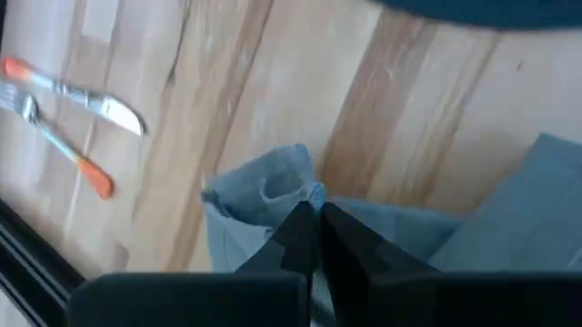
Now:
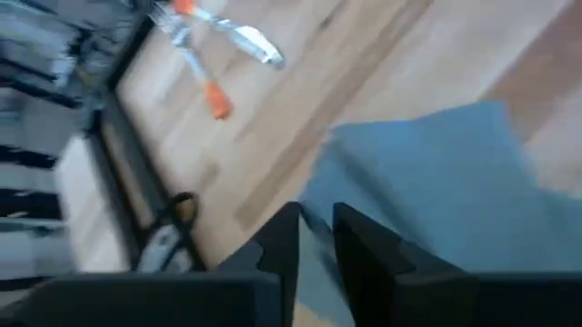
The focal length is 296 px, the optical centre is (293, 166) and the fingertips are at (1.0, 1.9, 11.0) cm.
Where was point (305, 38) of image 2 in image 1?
[158, 98]
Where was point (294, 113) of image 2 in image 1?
[176, 179]
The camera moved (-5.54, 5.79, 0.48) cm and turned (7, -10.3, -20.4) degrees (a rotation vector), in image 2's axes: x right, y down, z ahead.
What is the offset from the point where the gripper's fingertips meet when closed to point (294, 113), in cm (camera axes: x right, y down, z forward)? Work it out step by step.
Same point in image 1: (176, 179)
Lens distortion: small
Corrected for the turn = (176, 179) rotated by (-7, 10.3, 20.4) degrees = (229, 183)
Disparity in y = 183 − 113 = 70 px
Pixels from centre = 183 − 166 = 17 px
Depth = (focal length × move down − pixels from centre × move ahead) ÷ disparity = (296 × 5.79 − 17 × 0.48) ÷ 70 = (1713.84 − 8.16) ÷ 70 = 1705.68 ÷ 70 = 24.4 cm
Right of the camera = (x − centre x) × depth ÷ focal length = (294 − 293) × 24.4 ÷ 296 = 0.1 cm
Down from the camera = (y − centre y) × depth ÷ focal length = (113 − 166) × 24.4 ÷ 296 = -4.4 cm
Offset = (right, down, depth) − fingertips = (0.1, -4.4, 24.4) − (1.0, 1.9, 11.0) = (-0.9, -6.3, 13.4) cm
Between the fingers? no
